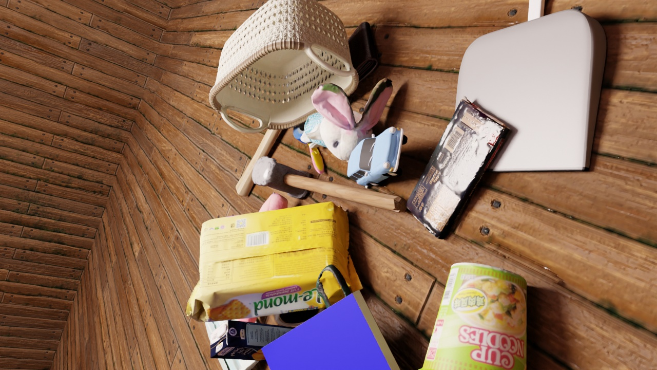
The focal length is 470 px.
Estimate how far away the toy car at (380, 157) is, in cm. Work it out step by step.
Edges: (347, 168), (406, 141)
True size ≈ 8.8 cm
Size in the image = sqrt((406 - 347)^2 + (168 - 141)^2) = 65 px
Distance from the camera = focal length * true size / size in the image = 470 * 8.8 / 65 = 63.6 cm
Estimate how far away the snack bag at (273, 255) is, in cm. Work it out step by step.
Edges: (185, 313), (361, 286)
True size ≈ 25.9 cm
Size in the image = sqrt((361 - 185)^2 + (313 - 286)^2) = 178 px
Distance from the camera = focal length * true size / size in the image = 470 * 25.9 / 178 = 68.4 cm
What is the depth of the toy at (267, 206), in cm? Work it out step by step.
Edges: (277, 193), (242, 321)
True size ≈ 23.1 cm
Size in the image = sqrt((277 - 242)^2 + (321 - 193)^2) = 133 px
Distance from the camera = focal length * true size / size in the image = 470 * 23.1 / 133 = 81.6 cm
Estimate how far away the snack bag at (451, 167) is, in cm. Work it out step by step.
Edges: (487, 112), (420, 223)
True size ≈ 15.0 cm
Size in the image = sqrt((487 - 420)^2 + (223 - 112)^2) = 130 px
Distance from the camera = focal length * true size / size in the image = 470 * 15.0 / 130 = 54.2 cm
